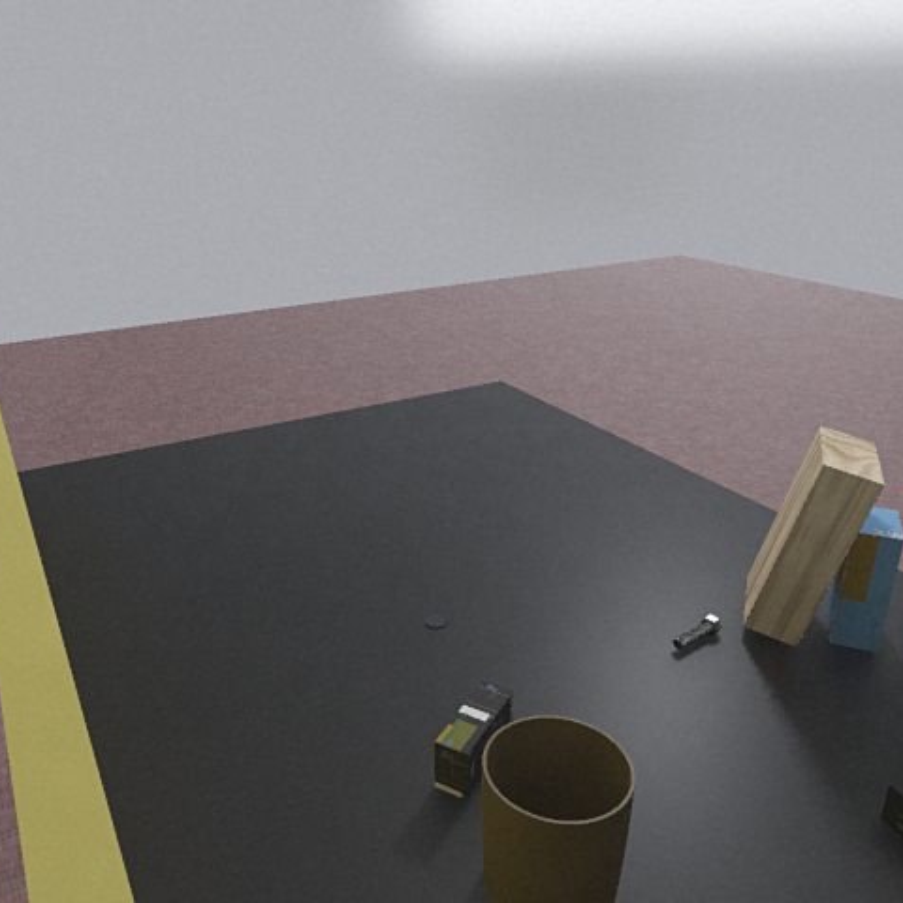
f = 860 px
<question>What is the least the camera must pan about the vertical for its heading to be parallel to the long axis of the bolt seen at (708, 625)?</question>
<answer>51°</answer>
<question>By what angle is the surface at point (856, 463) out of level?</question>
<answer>13°</answer>
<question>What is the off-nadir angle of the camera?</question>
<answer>67°</answer>
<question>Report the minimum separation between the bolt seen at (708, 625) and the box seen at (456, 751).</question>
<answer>0.192m</answer>
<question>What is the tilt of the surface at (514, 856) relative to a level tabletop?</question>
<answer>89°</answer>
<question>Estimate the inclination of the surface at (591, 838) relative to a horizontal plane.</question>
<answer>90°</answer>
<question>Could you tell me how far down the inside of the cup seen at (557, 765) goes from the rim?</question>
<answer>0.093m</answer>
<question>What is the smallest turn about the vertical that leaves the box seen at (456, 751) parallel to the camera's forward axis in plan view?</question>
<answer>27°</answer>
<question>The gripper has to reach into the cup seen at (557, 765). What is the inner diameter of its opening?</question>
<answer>0.085m</answer>
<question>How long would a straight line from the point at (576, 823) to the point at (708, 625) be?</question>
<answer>0.372m</answer>
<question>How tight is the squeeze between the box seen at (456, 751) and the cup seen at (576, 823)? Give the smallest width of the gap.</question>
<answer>0.040m</answer>
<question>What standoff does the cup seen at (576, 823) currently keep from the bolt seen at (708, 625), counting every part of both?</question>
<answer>0.245m</answer>
